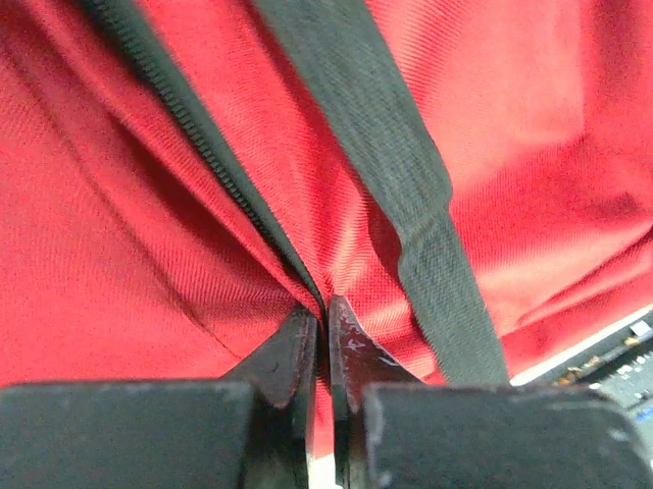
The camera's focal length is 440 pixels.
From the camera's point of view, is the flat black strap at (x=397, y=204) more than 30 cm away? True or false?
false
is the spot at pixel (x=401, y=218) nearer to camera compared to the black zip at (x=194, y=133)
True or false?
false
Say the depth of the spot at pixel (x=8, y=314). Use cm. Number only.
13.3
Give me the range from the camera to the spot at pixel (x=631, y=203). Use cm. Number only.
18.8
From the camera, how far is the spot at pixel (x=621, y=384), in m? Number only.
0.367
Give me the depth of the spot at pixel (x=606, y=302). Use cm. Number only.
20.9
